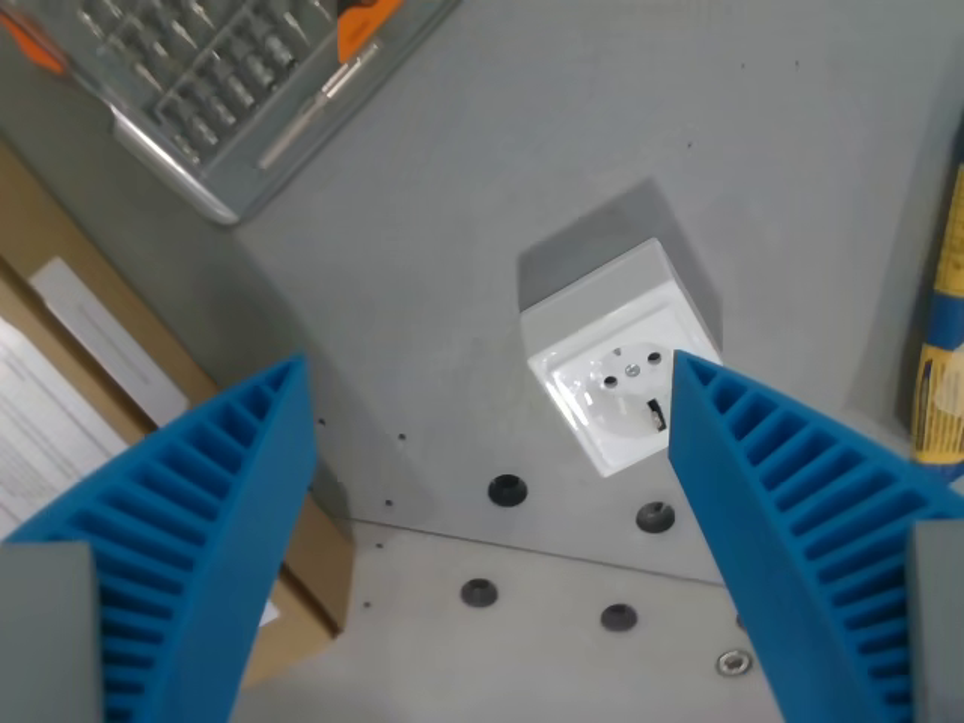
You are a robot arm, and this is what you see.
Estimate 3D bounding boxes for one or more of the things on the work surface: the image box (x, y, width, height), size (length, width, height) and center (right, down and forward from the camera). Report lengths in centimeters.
white power socket: [521, 239, 197, 238]; [6.5, 6.1, 4.9]; [5.7, -0.3, 35.9] cm

